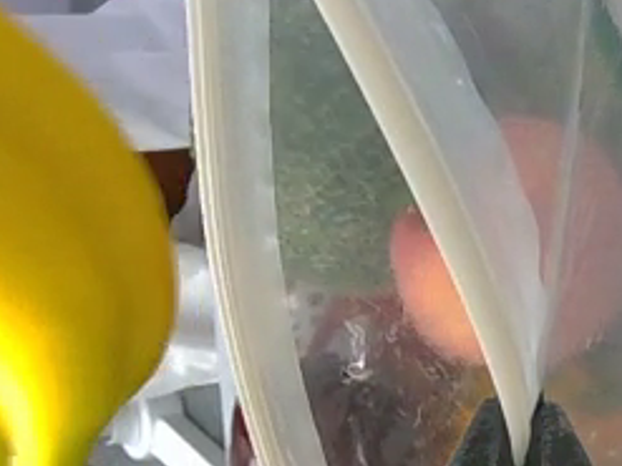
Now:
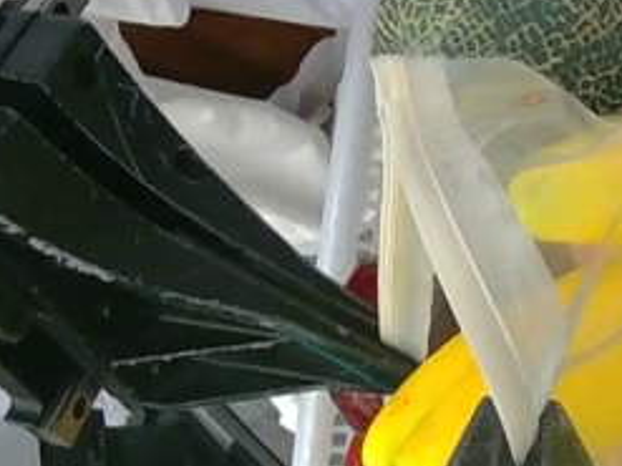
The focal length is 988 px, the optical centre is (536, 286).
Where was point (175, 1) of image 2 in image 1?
hidden
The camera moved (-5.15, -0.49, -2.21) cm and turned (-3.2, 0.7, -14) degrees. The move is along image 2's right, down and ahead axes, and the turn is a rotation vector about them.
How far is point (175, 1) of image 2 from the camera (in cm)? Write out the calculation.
Same point in image 1: hidden, so can't triangulate
Depth by eye ≈ 42.3 cm
